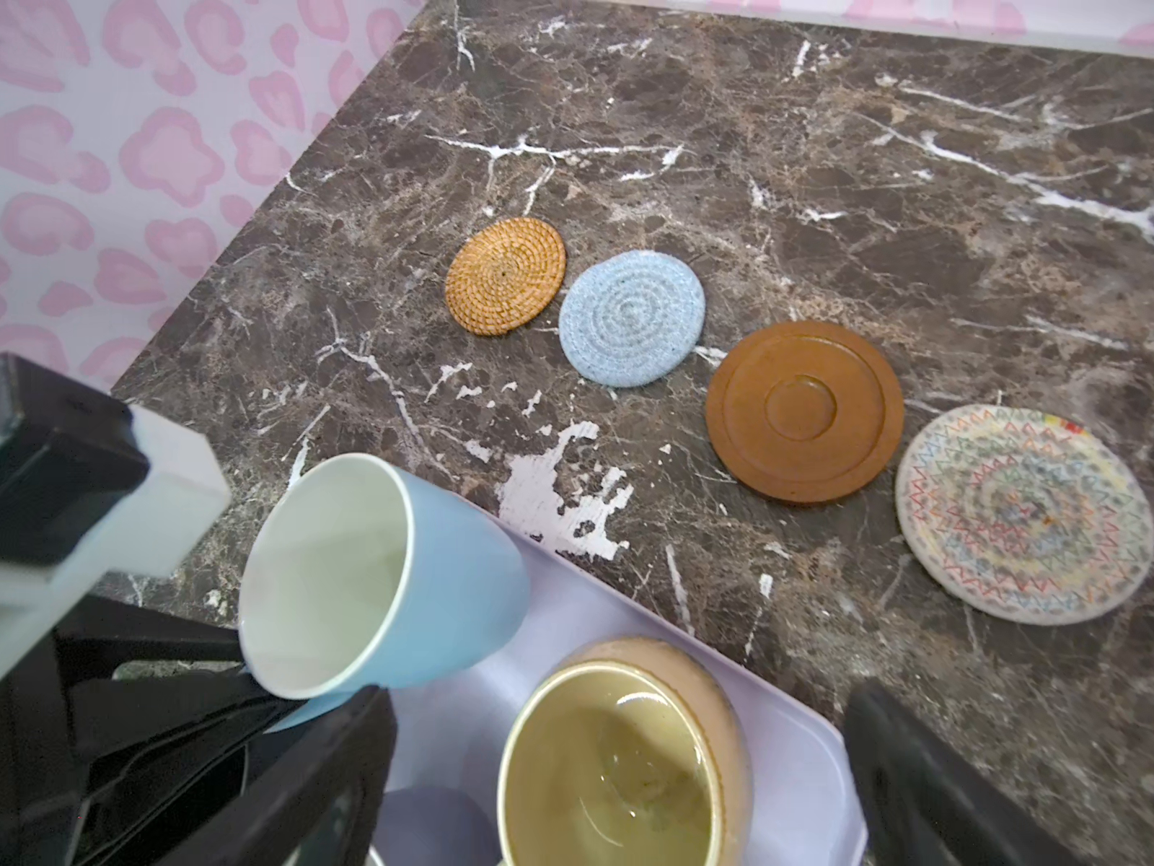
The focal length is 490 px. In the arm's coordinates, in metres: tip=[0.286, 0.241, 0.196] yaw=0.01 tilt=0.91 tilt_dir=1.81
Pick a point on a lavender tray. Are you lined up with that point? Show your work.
Lavender tray: at (790, 749)
Spot straight below the gripper: (687, 683)
Gap right in the image: about 0.037 m
Gap up in the image: about -0.030 m
Image right, in the arm's axes = (cos(yaw), sin(yaw)) = (cos(0.01), sin(0.01)) = (1.000, 0.010)
Image up, in the arm's axes = (-sin(yaw), cos(yaw)) = (-0.010, 1.000)
Move = gap right * image right + gap up * image up = 0.037 * (1.000, 0.010) + (-0.030) * (-0.010, 1.000) = (0.037, -0.030) m
Target = tip + move = (0.286, 0.241) + (0.037, -0.030) = (0.323, 0.211) m
Length of the move = sqrt(0.037^2 + (-0.030)^2) = 0.048 m
Lined up (within 0.02 m)? 0.048 >= 0.02, so no
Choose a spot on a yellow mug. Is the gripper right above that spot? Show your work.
Yellow mug: at (624, 756)
Spot straight below the gripper: (687, 683)
Gap right in the image: about -0.041 m
Gap up in the image: about -0.033 m
Image right, in the arm's axes = (cos(yaw), sin(yaw)) = (cos(0.01), sin(0.01)) = (1.000, 0.010)
Image up, in the arm's axes = (-sin(yaw), cos(yaw)) = (-0.010, 1.000)
Move = gap right * image right + gap up * image up = -0.041 * (1.000, 0.010) + (-0.033) * (-0.010, 1.000) = (-0.041, -0.033) m
Target = tip + move = (0.286, 0.241) + (-0.041, -0.033) = (0.245, 0.208) m
Length of the move = sqrt((-0.041)^2 + (-0.033)^2) = 0.053 m
Lined up (within 0.02 m)? 0.053 >= 0.02, so no
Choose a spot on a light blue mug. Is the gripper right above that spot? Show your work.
Light blue mug: at (407, 571)
Spot straight below the gripper: (687, 683)
Gap right in the image: about -0.085 m
Gap up in the image: about 0.035 m
Image right, in the arm's axes = (cos(yaw), sin(yaw)) = (cos(0.01), sin(0.01)) = (1.000, 0.010)
Image up, in the arm's axes = (-sin(yaw), cos(yaw)) = (-0.010, 1.000)
Move = gap right * image right + gap up * image up = -0.085 * (1.000, 0.010) + 0.035 * (-0.010, 1.000) = (-0.085, 0.034) m
Target = tip + move = (0.286, 0.241) + (-0.085, 0.034) = (0.201, 0.275) m
Length of the move = sqrt((-0.085)^2 + 0.034^2) = 0.092 m
Lined up (within 0.02 m)? 0.092 >= 0.02, so no
